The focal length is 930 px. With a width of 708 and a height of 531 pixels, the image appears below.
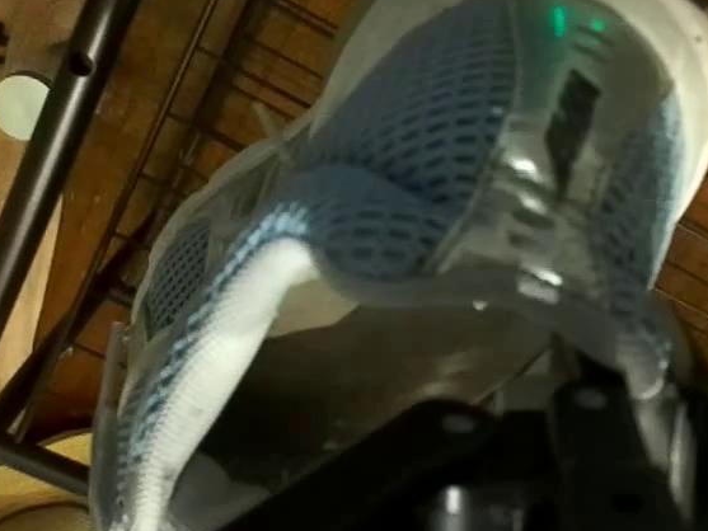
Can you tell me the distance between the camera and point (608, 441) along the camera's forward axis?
11.3 cm

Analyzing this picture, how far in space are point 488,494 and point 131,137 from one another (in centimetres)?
63.2

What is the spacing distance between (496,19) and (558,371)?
0.196 feet

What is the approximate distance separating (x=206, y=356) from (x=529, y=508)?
0.193 feet

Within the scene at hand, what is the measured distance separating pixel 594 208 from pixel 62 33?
1.978 feet

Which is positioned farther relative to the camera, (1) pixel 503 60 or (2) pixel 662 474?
(1) pixel 503 60

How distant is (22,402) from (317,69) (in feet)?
1.04

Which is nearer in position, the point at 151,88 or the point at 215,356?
the point at 215,356

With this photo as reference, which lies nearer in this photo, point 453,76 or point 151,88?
point 453,76

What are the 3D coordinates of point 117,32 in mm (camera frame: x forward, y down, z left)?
(278, -68, 68)

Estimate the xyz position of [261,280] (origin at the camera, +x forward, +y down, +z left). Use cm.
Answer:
(14.6, 0.2, 1.4)

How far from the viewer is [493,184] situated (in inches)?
5.35

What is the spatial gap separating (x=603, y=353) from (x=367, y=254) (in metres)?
0.04

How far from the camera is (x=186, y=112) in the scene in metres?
0.69

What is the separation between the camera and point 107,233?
73.1 centimetres

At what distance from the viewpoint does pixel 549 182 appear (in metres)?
0.14

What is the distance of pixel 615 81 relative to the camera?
15.2cm

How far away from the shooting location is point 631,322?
0.445 feet

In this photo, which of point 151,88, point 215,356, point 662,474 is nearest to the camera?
point 662,474

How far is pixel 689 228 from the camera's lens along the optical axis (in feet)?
2.34

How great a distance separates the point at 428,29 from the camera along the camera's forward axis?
0.523 ft

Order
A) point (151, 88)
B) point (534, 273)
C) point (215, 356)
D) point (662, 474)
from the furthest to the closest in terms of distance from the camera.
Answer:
point (151, 88), point (215, 356), point (534, 273), point (662, 474)

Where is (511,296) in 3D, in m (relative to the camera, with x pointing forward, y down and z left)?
(0.131, 0.004, -0.022)
